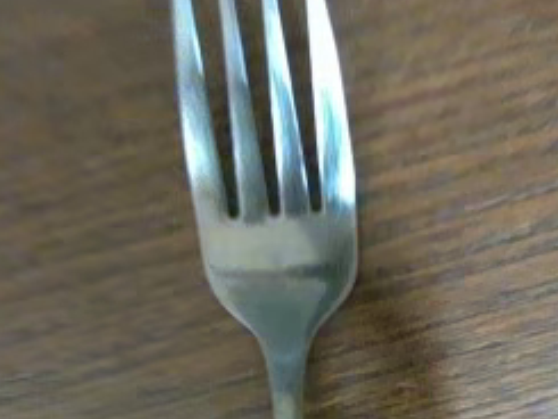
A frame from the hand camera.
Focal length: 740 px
1. Along the viewing direction, how far away is point (231, 42)?
12.0 cm
2. Checking: how far is point (231, 42) from point (372, 408)?
6.3 cm
3. What distance separates point (99, 329) from the camera?
12.3 cm
4. how far away is point (515, 242) from the camera in this shot
11.4 cm
5. What's the camera depth reading for point (531, 146)?
11.4 cm
6. How far does the camera sit from point (524, 126)?
11.4 cm
